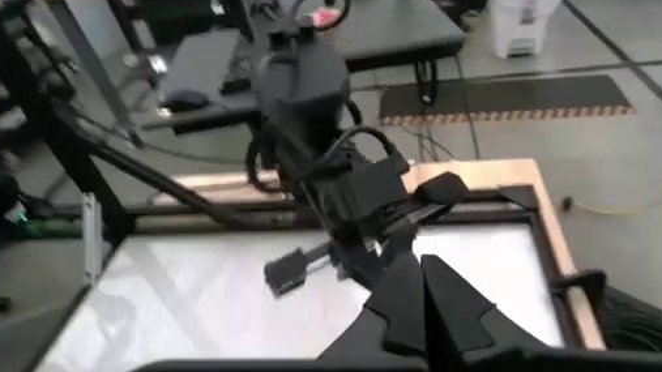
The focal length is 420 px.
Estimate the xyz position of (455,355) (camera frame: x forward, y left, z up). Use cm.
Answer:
(6.6, -2.0, -2.8)

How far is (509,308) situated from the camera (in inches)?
21.71

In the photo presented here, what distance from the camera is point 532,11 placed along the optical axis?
280.2 cm

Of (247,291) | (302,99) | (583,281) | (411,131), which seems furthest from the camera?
(411,131)

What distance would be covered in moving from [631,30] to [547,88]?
1177mm

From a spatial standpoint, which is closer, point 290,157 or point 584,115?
point 290,157

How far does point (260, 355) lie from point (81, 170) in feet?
1.375

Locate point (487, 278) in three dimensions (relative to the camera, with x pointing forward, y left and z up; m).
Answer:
(0.598, -0.232, -0.137)

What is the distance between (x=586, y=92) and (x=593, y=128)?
0.440 metres

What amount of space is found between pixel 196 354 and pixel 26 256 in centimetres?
201.2

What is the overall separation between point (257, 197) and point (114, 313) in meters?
0.300

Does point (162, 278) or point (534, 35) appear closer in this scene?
point (162, 278)

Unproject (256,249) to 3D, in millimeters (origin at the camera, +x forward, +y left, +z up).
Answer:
(737, 126, -111)

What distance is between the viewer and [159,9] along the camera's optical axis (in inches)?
93.70

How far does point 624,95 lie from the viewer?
2.457m

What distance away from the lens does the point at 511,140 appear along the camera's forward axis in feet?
7.502

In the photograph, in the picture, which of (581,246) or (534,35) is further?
(534,35)

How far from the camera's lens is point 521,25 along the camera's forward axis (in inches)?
113.37

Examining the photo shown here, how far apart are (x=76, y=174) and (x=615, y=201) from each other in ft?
6.633

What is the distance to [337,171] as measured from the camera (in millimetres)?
346

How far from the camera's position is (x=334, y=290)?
638mm

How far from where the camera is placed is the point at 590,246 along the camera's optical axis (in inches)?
64.45

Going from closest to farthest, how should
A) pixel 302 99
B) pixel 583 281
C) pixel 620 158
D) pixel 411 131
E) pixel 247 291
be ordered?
pixel 302 99
pixel 583 281
pixel 247 291
pixel 620 158
pixel 411 131
